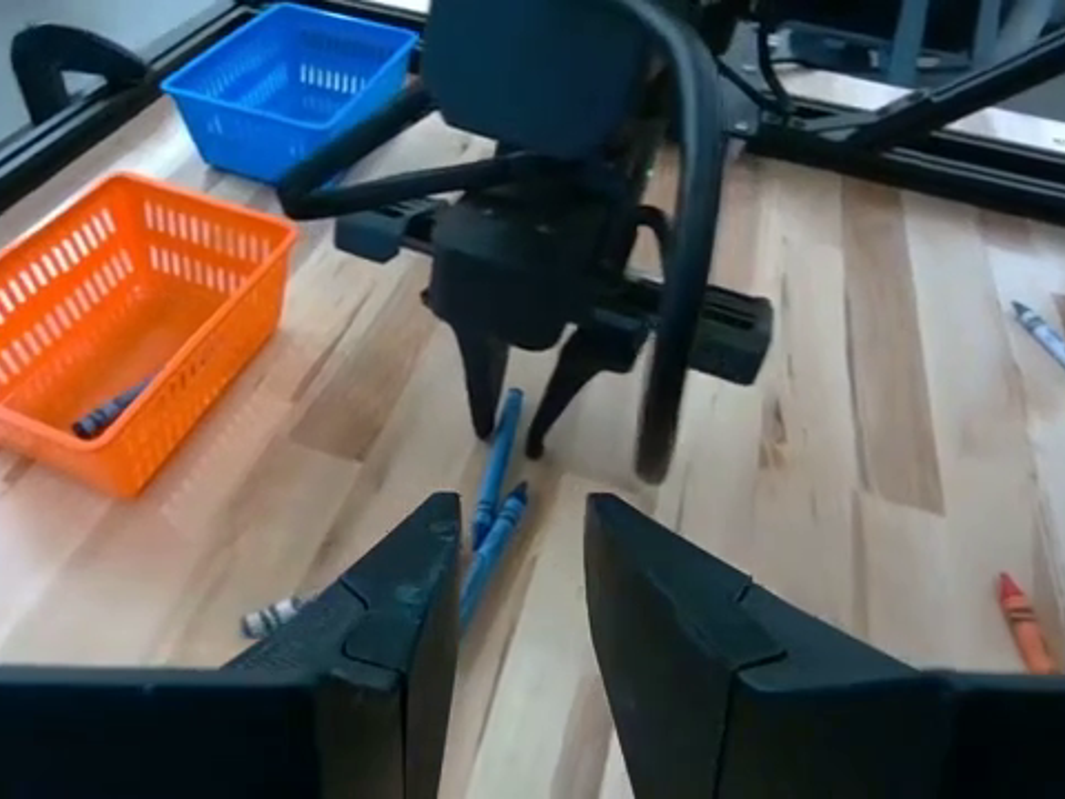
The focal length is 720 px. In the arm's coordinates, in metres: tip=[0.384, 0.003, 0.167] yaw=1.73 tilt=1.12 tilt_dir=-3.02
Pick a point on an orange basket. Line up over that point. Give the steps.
Orange basket: pixel (83, 334)
Going straight down, the gripper lands: below the image
Error right in the image ≈ -0.195 m
Error up in the image ≈ 0.218 m
Image right, in the arm's axes = (cos(yaw), sin(yaw)) = (cos(1.73), sin(1.73)) = (-0.159, 0.987)
Image up, in the arm's axes = (-sin(yaw), cos(yaw)) = (-0.987, -0.159)
Move = error right × image right + error up × image up = -0.195 × (-0.159, 0.987) + 0.218 × (-0.987, -0.159) = (-0.184, -0.227) m
Target = tip + move = (0.384, 0.003) + (-0.184, -0.227) = (0.200, -0.224) m
Distance to move = √((-0.184)² + (-0.227)²) = 0.292 m
Lined up before moving (within 0.02 m)? 0.292 ≥ 0.02, so no
